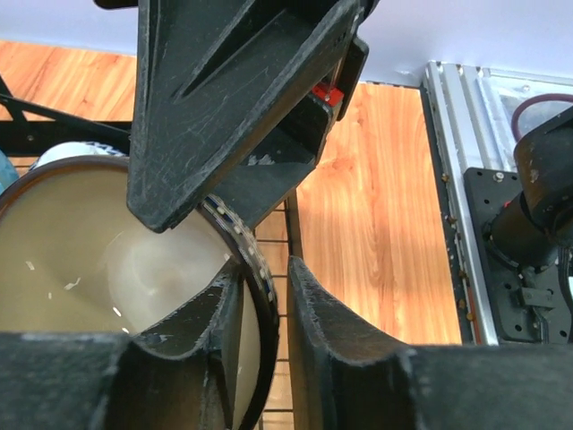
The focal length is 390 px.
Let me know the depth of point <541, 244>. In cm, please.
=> 35.5 cm
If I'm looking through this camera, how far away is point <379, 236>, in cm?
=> 40.0 cm
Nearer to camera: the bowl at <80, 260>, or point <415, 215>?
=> The bowl at <80, 260>
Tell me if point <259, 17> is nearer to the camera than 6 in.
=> Yep
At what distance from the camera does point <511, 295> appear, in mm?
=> 368 mm
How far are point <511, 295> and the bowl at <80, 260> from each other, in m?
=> 0.368 m
